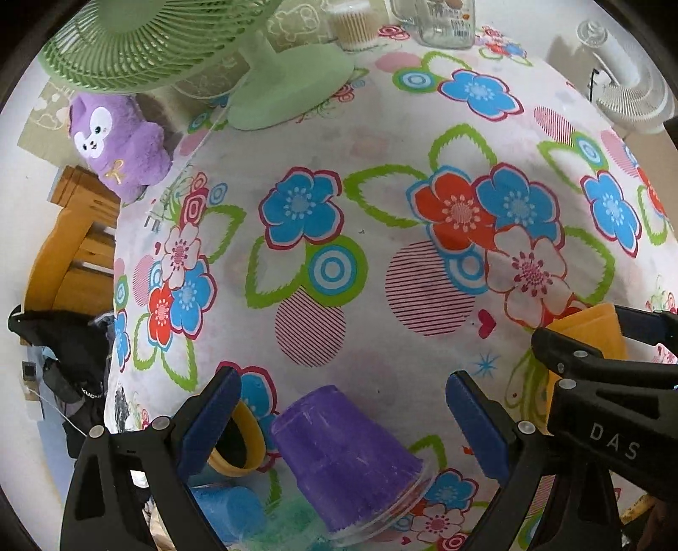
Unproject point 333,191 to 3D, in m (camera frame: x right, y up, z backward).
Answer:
(-0.007, 0.085, -0.201)

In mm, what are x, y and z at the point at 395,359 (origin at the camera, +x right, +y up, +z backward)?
(35, -42, -167)

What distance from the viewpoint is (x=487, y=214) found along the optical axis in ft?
0.54

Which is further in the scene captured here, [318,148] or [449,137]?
[318,148]

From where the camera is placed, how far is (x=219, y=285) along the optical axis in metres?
0.22

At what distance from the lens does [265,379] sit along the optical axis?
0.19 metres

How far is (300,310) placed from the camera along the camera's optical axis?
0.19 m

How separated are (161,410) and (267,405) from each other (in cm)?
15.6

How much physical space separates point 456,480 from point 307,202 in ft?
0.81

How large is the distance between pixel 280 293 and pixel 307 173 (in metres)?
0.11

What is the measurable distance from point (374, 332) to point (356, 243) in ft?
0.21

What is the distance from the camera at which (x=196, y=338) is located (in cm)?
21.8

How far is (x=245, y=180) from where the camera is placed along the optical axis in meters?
0.23

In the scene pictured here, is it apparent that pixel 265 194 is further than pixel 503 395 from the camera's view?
Yes

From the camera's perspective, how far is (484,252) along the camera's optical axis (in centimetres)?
16.0

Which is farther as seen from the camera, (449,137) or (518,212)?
(449,137)

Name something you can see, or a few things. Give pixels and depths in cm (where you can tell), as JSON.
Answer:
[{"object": "glass jar", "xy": [440, 21]}, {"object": "purple cup", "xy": [345, 457], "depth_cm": 10.9}, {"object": "green desk fan", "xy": [271, 76], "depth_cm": 22.3}, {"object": "wooden chair", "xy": [71, 246]}, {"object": "small container", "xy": [351, 25]}, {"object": "blue cup", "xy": [229, 511]}]

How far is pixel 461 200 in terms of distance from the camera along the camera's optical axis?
171mm
